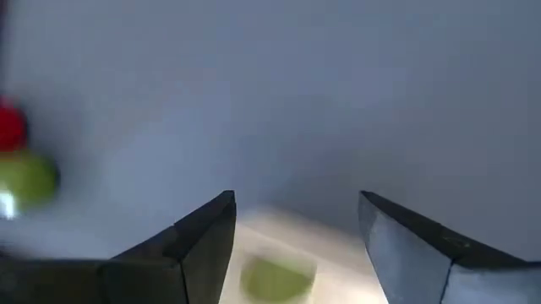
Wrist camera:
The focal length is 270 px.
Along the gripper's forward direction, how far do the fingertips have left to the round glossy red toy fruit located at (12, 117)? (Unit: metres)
~0.177 metres.
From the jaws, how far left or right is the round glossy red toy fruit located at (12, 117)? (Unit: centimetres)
Left 27.8 centimetres.
